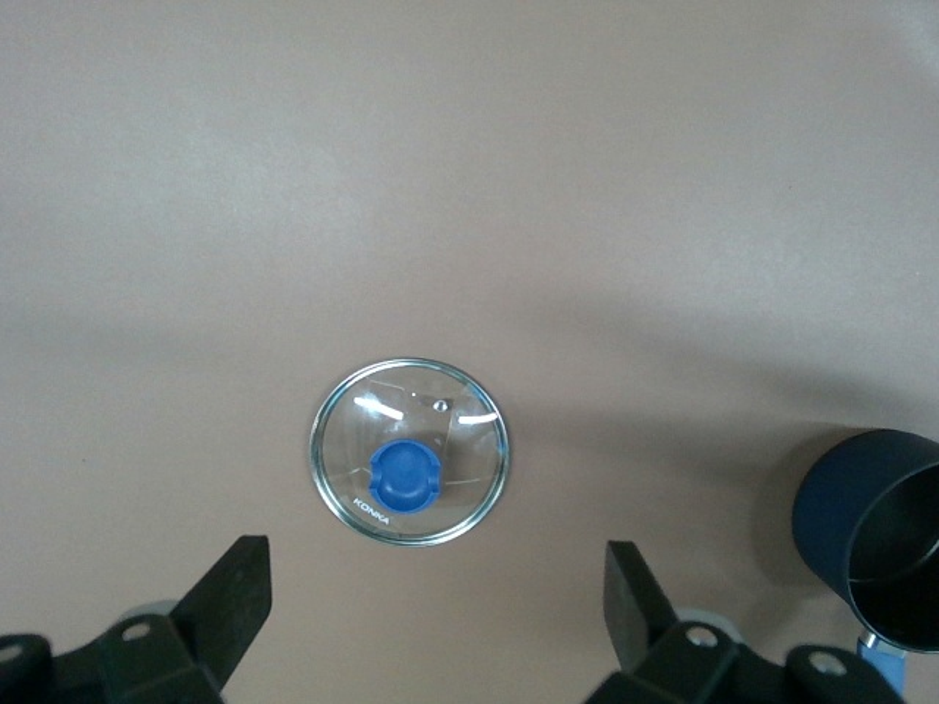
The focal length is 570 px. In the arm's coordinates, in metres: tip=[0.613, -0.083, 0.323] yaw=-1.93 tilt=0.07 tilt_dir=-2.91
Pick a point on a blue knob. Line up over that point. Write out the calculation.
Blue knob: pixel (405, 465)
Spot straight below the gripper: (447, 375)
Offset right in the image ≈ -0.034 m
Offset up in the image ≈ -0.064 m
Image right, in the arm's axes = (cos(yaw), sin(yaw)) = (cos(-1.93), sin(-1.93)) = (-0.352, -0.936)
Image up, in the arm's axes = (-sin(yaw), cos(yaw)) = (0.936, -0.352)
Move = offset right × image right + offset up × image up = -0.034 × (-0.352, -0.936) + (-0.064) × (0.936, -0.352) = (-0.048, 0.054) m
Goal = tip + move = (0.613, -0.083) + (-0.048, 0.054) = (0.565, -0.029) m
Distance to move = √((-0.048)² + 0.054²) = 0.072 m
Lined up to begin with (within 0.02 m)? 0.072 ≥ 0.02, so no
